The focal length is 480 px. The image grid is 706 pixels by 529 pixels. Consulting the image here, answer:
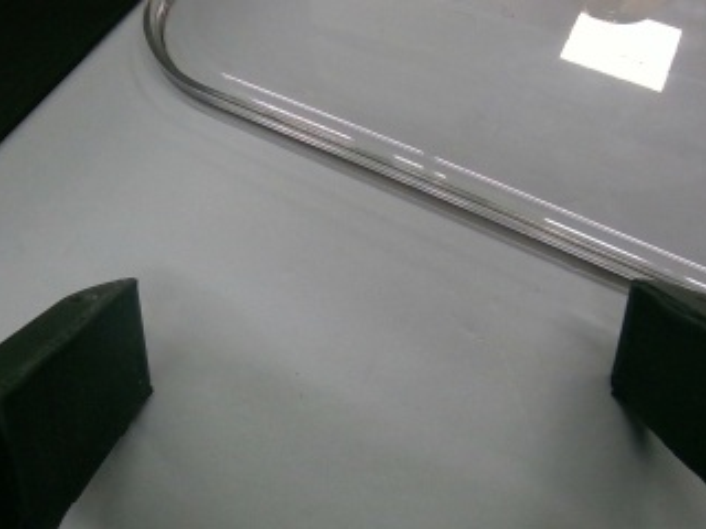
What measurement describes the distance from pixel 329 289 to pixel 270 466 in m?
0.050

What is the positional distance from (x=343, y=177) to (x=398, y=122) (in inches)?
1.11

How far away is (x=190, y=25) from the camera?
181 millimetres

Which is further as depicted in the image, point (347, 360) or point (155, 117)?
point (155, 117)

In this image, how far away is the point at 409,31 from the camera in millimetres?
179

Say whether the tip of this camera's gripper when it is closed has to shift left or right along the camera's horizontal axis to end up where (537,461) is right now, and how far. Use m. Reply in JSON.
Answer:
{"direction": "right", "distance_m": 0.042}

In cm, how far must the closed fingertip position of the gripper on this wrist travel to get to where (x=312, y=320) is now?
3.1

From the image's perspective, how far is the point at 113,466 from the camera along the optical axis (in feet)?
0.369

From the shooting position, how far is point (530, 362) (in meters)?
0.133

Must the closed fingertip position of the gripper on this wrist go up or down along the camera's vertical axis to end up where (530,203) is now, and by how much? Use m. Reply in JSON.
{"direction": "up", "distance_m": 0.027}

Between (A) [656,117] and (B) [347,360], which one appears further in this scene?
(A) [656,117]

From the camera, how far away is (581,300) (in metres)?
0.140

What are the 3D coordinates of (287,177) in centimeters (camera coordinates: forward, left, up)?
(15.6, 2.1, 2.8)

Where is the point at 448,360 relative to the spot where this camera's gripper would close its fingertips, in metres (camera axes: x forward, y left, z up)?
(0.020, -0.021, -0.018)

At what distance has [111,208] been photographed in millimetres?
152

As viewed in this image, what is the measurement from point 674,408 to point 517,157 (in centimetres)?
9.2

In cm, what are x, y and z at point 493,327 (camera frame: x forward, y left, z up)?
(13.7, -3.9, -1.8)

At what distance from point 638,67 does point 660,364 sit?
0.127m

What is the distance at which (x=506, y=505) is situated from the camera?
11.9 cm

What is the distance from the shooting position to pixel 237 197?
15.3 cm

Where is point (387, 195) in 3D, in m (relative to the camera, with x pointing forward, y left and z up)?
(0.153, -0.011, 0.022)

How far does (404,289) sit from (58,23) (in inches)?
5.93

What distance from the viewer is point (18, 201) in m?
0.153

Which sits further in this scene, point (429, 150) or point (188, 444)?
point (429, 150)

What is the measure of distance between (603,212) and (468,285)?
4.9 centimetres
